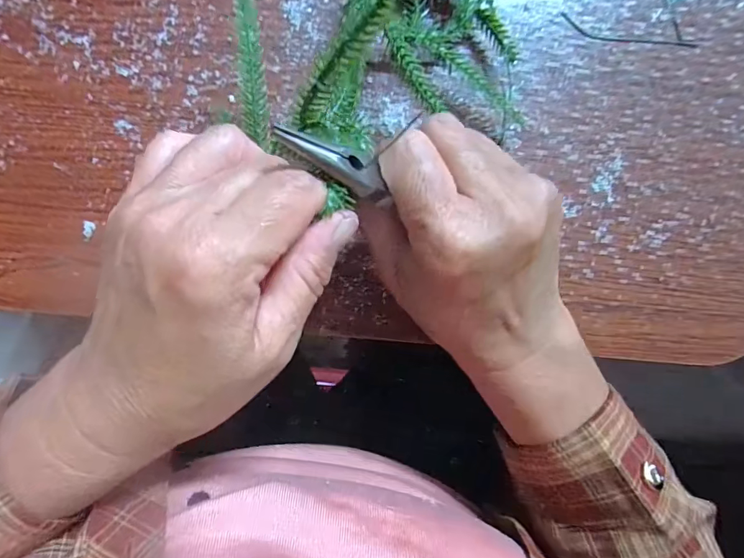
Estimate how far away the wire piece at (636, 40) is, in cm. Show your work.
Opposite edges: (560, 15), (696, 48)
Actual size ≈ 7.3 cm
Size in pixels = √((696 - 560)² + (48 - 15)²) = 140 px
Focal length ≈ 460 px
Distance from the camera = focal length × actual size / size in pixels = 460 × 7.3 / 140 = 24.0 cm
